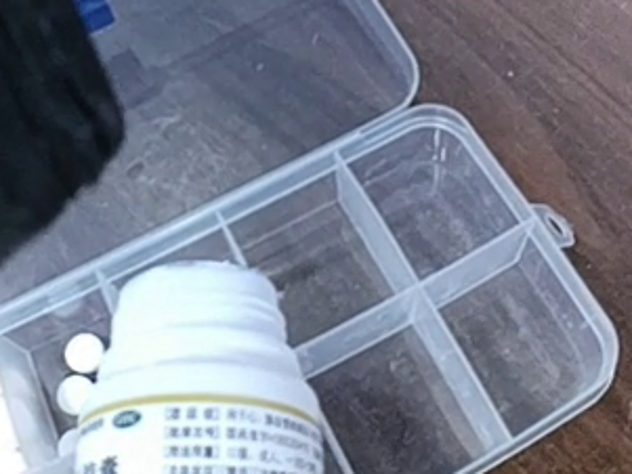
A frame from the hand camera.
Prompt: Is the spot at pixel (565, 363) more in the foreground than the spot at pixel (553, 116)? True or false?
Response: true

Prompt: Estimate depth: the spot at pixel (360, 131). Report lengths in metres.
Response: 0.143

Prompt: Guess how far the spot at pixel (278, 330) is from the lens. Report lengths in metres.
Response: 0.098

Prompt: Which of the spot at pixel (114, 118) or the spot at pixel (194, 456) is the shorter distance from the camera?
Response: spot at pixel (114, 118)

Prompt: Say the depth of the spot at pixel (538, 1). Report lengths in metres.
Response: 0.169

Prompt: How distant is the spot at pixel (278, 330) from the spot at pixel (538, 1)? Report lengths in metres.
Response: 0.119

